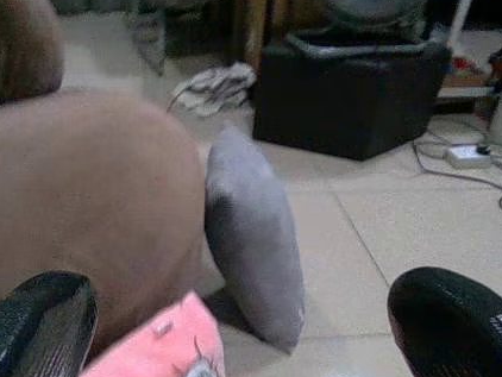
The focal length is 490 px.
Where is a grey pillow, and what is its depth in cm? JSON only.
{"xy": [248, 214], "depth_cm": 77.4}
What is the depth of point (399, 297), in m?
0.096
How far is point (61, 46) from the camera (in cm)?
101.0
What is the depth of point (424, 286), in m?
0.088
